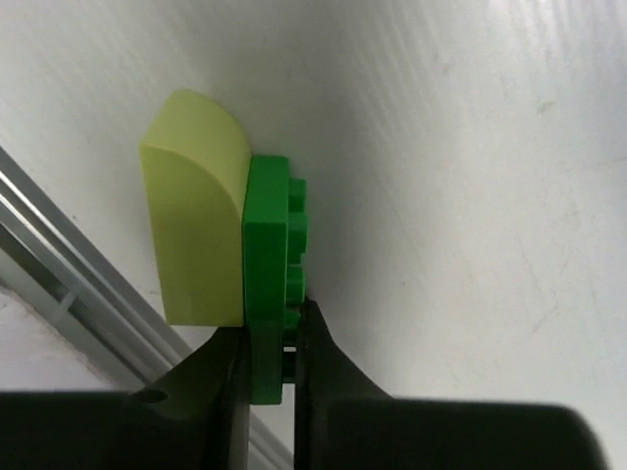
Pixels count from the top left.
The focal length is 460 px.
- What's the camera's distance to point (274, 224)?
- roughly 9.5 cm
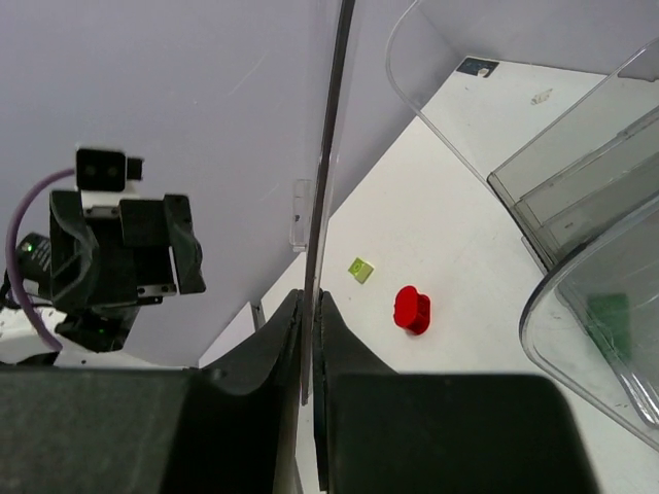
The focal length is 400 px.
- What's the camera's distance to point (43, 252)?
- roughly 37.6 cm
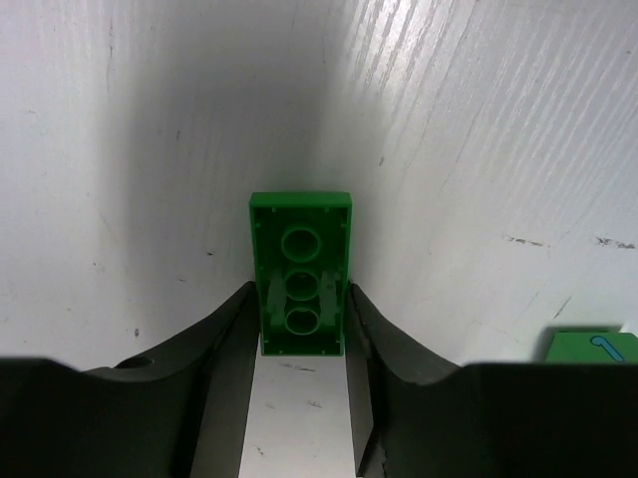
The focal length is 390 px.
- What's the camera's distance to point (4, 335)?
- roughly 16.0 cm
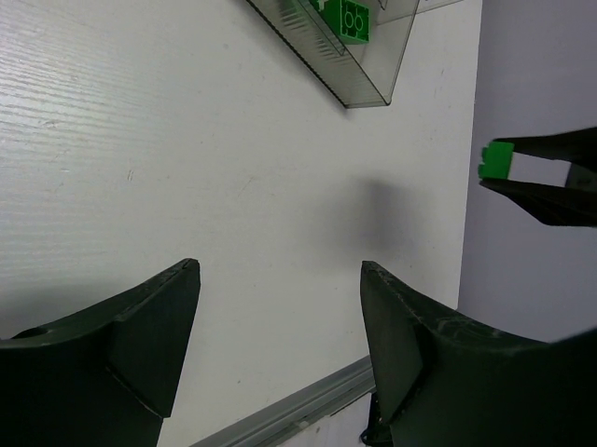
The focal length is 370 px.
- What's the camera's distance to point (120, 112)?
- roughly 21.9 cm
